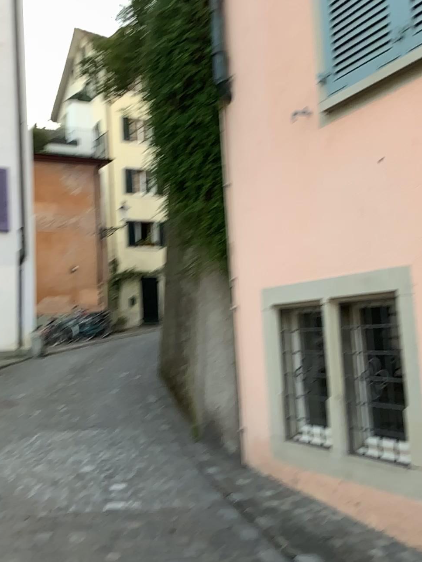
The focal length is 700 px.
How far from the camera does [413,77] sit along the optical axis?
3.65 metres

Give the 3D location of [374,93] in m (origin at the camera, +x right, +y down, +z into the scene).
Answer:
(0.94, -1.07, 3.97)

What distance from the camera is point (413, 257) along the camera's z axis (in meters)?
3.66

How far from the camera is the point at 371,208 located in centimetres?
398

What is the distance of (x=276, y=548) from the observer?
3887 mm

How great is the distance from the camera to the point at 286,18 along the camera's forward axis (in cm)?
475

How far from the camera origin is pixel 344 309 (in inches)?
170

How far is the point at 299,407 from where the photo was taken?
4.97 meters

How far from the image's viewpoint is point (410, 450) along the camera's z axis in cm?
375

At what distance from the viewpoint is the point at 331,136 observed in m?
4.33

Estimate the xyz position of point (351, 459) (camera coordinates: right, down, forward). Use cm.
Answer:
(84, 106, 426)

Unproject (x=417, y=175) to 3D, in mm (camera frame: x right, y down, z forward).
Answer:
(1066, -547, 3616)
